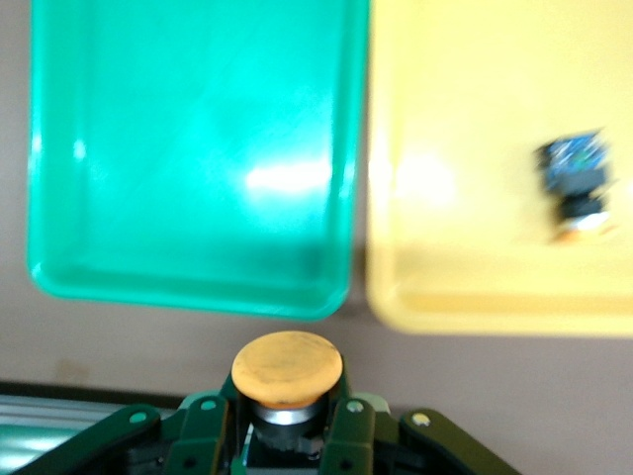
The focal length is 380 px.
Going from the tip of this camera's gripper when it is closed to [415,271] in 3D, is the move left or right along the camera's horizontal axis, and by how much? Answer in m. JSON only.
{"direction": "right", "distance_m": 0.089}

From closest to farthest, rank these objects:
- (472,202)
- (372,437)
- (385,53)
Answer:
1. (372,437)
2. (385,53)
3. (472,202)

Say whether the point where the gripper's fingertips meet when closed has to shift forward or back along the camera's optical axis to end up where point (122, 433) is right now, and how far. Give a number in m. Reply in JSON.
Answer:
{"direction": "back", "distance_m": 0.061}

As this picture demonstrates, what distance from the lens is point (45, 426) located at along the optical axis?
0.259 meters

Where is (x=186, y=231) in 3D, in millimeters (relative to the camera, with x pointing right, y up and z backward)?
(-110, 7, -316)

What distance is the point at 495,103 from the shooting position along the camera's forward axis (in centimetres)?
29.9

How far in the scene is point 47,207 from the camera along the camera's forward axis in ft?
0.986

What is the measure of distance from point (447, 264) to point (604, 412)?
18.1cm

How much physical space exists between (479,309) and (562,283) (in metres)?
0.077

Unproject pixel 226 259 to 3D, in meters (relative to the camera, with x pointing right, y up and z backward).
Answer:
(-0.077, -0.017, -0.316)

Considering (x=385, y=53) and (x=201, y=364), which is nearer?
(x=385, y=53)

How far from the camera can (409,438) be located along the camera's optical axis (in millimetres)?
104

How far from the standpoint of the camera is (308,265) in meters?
0.313

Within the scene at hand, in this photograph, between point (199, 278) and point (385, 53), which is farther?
point (199, 278)

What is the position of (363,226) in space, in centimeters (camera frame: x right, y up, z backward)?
(3.5, 1.0, -30.6)

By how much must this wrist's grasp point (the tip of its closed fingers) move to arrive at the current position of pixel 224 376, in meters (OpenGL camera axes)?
(-0.070, -0.057, -0.161)

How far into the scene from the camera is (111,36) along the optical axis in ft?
1.010

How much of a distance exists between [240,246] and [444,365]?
195 millimetres

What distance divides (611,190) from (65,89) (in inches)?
17.47

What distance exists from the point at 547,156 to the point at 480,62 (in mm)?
89

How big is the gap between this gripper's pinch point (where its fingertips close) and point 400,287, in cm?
16.5

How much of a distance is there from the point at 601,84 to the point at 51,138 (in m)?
0.433

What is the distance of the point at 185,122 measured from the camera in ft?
1.017

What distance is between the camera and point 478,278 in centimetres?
30.9

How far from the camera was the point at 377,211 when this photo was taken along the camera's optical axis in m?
0.281

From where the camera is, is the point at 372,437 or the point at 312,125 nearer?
the point at 372,437

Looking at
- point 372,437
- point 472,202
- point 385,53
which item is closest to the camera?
point 372,437
